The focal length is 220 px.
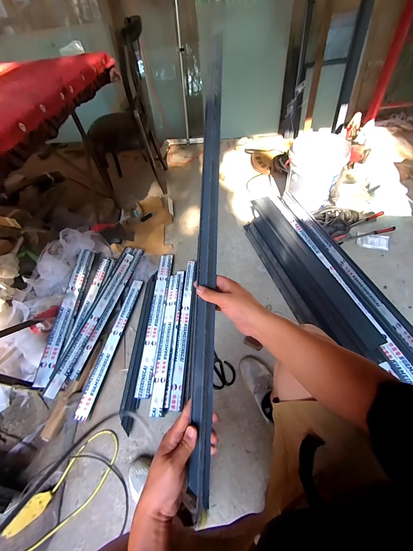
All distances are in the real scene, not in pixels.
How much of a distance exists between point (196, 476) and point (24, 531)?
0.834 meters

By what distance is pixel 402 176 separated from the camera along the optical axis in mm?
1682

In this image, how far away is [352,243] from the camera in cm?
128.1

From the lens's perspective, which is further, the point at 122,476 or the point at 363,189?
the point at 363,189

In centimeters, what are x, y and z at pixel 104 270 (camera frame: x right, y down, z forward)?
(-55.5, -2.7, 121.8)

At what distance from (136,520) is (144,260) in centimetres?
112.3

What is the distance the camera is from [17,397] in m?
0.977

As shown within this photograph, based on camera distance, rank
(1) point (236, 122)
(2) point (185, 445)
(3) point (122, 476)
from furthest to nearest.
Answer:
(1) point (236, 122)
(3) point (122, 476)
(2) point (185, 445)

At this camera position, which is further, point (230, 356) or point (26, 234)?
point (26, 234)

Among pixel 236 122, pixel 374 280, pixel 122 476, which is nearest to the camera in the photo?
pixel 122 476

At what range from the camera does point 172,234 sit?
4.840 ft

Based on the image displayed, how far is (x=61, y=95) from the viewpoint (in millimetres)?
743

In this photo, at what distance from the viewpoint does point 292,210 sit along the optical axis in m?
1.372

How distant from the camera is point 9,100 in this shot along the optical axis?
0.695m

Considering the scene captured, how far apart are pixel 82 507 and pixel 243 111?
286.3 cm

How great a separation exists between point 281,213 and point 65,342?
1314mm

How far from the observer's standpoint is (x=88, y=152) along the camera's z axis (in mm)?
1301

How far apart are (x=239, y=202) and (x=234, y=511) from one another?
1563 millimetres

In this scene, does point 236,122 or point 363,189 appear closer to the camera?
point 363,189

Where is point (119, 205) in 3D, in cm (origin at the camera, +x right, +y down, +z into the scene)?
(-64.0, -51.4, 164.7)

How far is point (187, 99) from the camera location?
2.132 metres

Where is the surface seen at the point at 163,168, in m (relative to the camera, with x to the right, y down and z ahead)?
(-0.378, -0.928, 1.956)

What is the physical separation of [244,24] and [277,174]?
1.264 meters
